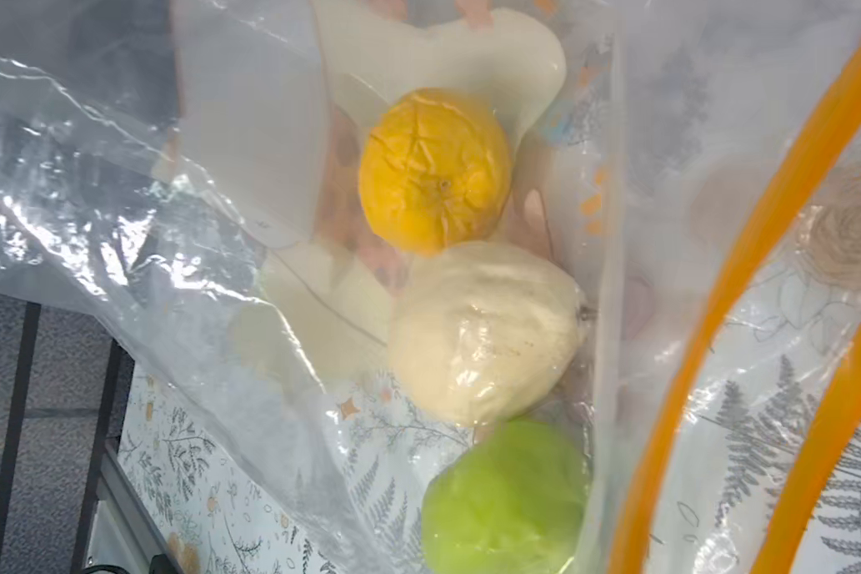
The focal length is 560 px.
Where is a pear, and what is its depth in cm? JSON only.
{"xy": [508, 519], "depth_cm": 19.9}
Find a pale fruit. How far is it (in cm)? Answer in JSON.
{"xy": [479, 332], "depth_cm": 20.9}
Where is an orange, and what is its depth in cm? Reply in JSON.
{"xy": [435, 173], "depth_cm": 22.4}
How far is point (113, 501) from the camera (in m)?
0.643
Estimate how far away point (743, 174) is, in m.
0.206
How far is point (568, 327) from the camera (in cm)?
21.2
